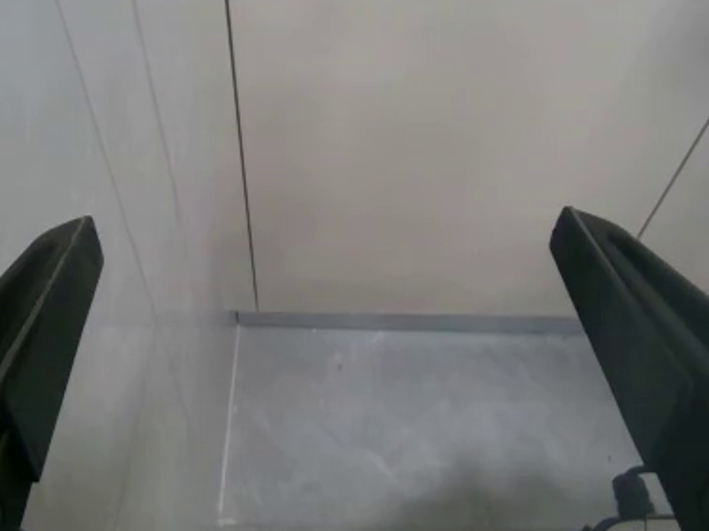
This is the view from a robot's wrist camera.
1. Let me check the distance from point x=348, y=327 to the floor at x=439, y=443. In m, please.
0.185 m
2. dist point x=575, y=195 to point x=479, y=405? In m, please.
0.298 m
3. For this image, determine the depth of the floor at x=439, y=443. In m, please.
0.742 m
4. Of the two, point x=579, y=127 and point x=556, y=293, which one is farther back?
Point x=556, y=293
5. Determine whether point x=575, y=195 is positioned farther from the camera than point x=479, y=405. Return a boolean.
False
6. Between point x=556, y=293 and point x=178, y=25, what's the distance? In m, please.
0.515 m
